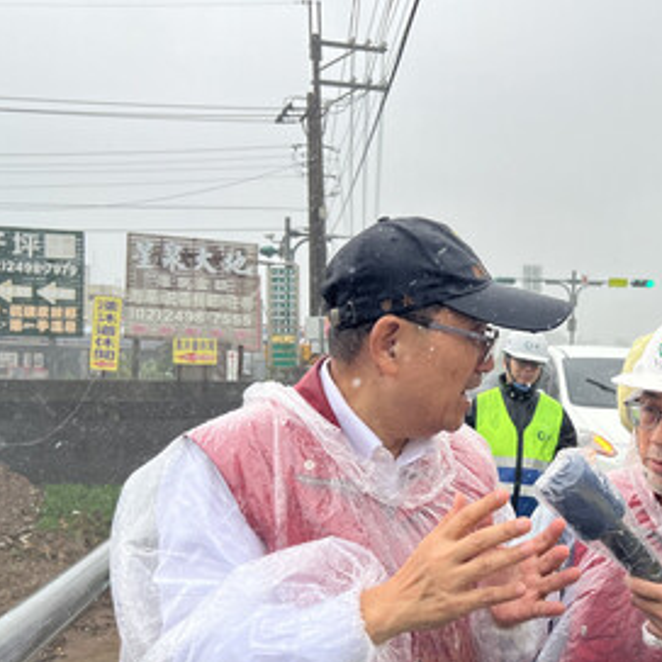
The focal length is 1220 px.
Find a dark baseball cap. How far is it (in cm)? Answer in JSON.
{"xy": [424, 281], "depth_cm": 136.2}
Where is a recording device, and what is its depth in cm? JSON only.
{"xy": [597, 514], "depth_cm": 128.5}
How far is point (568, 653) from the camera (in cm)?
160.8
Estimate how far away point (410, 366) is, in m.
1.381
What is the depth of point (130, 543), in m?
1.274
